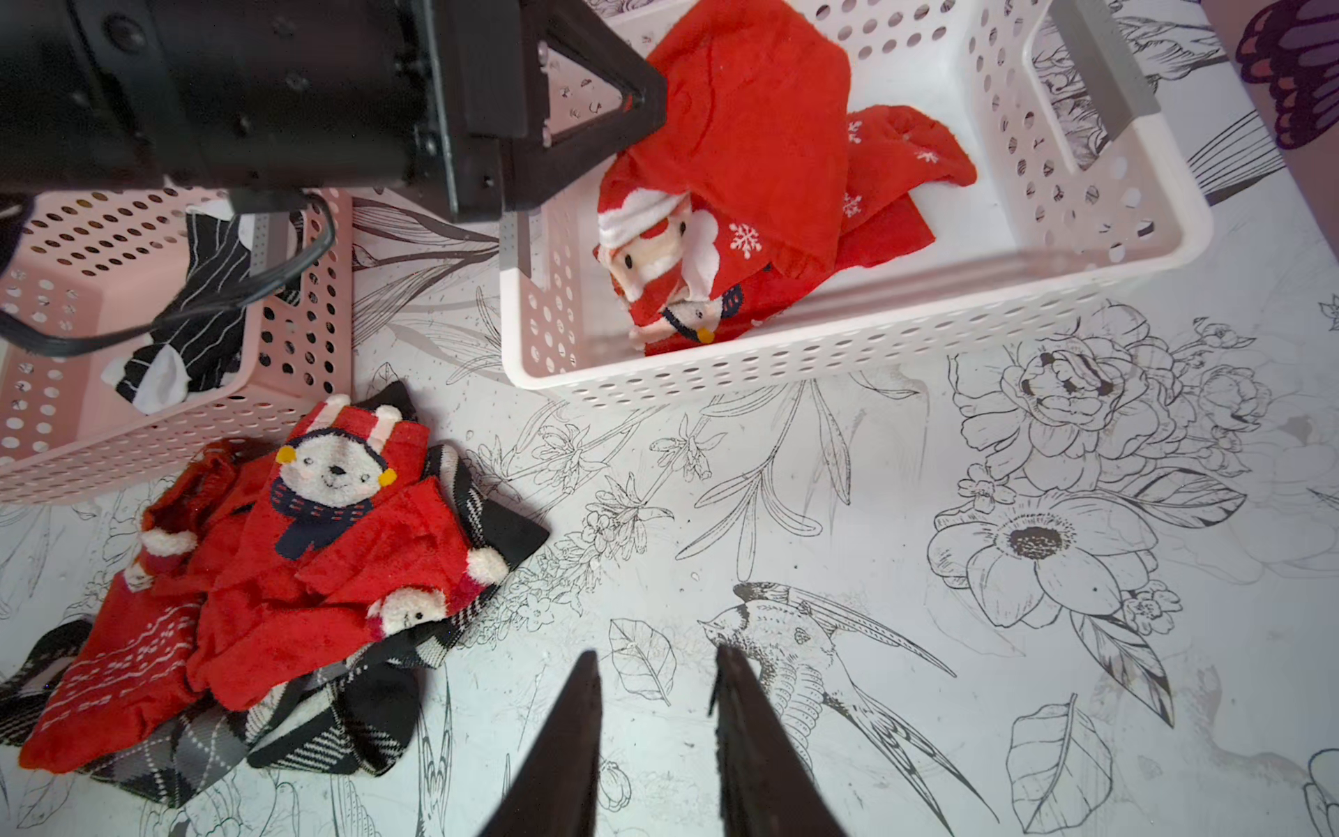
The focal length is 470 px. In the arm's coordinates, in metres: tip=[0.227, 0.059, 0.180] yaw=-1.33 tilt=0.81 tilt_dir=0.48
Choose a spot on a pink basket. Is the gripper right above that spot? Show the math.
Pink basket: pixel (306, 306)
Spot straight below the gripper: (734, 614)
Error right in the picture ~ -0.279 m
Error up in the picture ~ 0.178 m
Picture right, in the arm's axes = (cos(yaw), sin(yaw)) = (cos(-1.33), sin(-1.33)) = (0.238, -0.971)
Picture up, in the arm's axes = (-sin(yaw), cos(yaw)) = (0.971, 0.238)
Move = error right * picture right + error up * picture up = -0.279 * (0.238, -0.971) + 0.178 * (0.971, 0.238) = (0.106, 0.313) m
New position = tip + move = (0.227, 0.059) + (0.106, 0.313) = (0.333, 0.372) m
Length of the move = sqrt(0.106**2 + 0.313**2) = 0.330 m
Lined up (within 0.02 m)? 0.330 >= 0.02, so no
